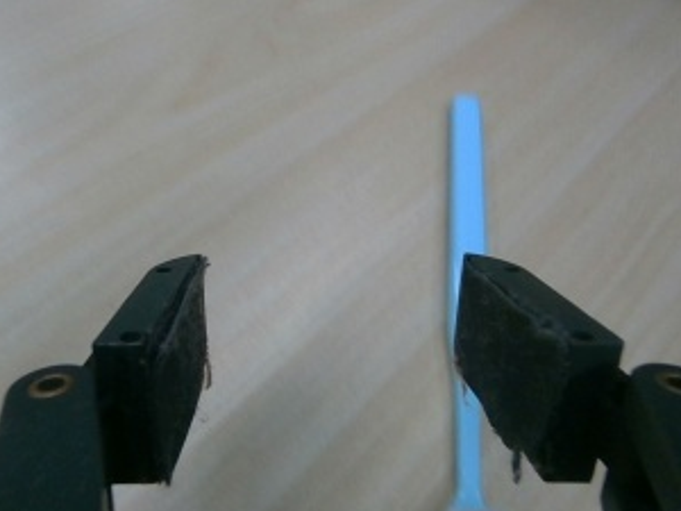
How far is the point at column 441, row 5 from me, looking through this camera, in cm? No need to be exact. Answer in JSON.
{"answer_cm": 27}
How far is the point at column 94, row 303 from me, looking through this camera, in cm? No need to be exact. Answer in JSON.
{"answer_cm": 15}
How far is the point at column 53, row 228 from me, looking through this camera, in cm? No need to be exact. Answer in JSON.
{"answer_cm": 16}
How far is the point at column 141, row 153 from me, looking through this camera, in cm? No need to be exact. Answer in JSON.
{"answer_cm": 19}
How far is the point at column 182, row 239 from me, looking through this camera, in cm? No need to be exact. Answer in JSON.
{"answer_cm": 17}
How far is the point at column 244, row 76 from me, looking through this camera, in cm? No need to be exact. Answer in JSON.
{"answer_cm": 22}
